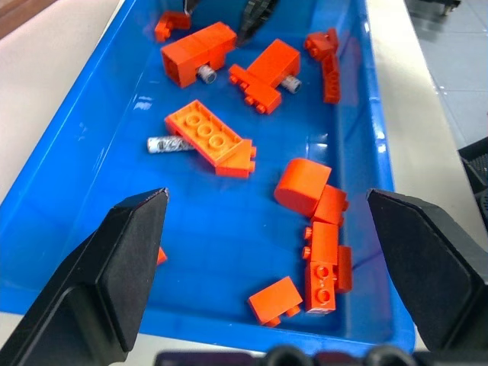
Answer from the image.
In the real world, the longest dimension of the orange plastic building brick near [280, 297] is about 2.9 cm.
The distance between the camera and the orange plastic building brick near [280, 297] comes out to 18.1 cm.
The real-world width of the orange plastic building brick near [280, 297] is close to 1.7 cm.
